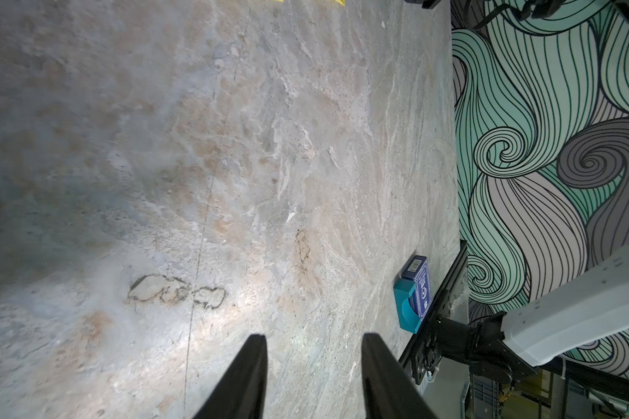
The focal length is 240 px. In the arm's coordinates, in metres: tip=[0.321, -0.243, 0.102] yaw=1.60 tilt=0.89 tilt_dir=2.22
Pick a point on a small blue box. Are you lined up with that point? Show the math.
Small blue box: at (416, 272)
Spot straight below the gripper: (215, 289)
Gap right in the picture ≈ 0.312 m
Gap up in the picture ≈ -0.041 m (as if seen from straight overhead; perspective puts the point's pixel above the landing spot)
Picture right, in the arm's axes = (cos(yaw), sin(yaw)) = (cos(1.60), sin(1.60)) = (-0.029, 1.000)
Picture up, in the arm's axes = (-sin(yaw), cos(yaw)) = (-1.000, -0.029)
Move = gap right × picture right + gap up × picture up = 0.312 × (-0.029, 1.000) + (-0.041) × (-1.000, -0.029) = (0.032, 0.313) m
Goal = tip + move = (0.321, -0.243) + (0.032, 0.313) = (0.353, 0.070) m
Distance to move = √(0.032² + 0.313²) = 0.315 m
Lined up (within 0.02 m)? 0.315 ≥ 0.02, so no
